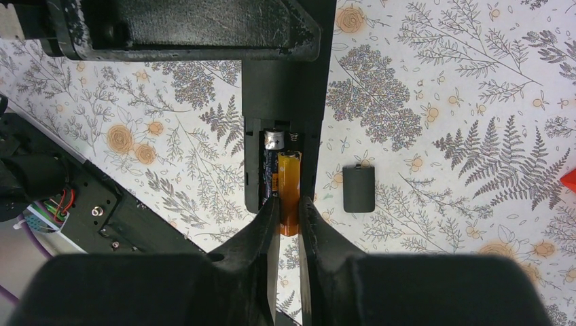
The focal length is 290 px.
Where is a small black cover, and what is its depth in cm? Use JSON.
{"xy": [358, 189], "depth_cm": 35.7}
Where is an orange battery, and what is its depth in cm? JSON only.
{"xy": [291, 187], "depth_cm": 13.5}
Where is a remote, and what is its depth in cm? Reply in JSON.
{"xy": [284, 94], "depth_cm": 12.9}
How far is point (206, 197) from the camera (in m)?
0.393
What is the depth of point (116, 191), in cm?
40.9
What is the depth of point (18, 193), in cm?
32.1
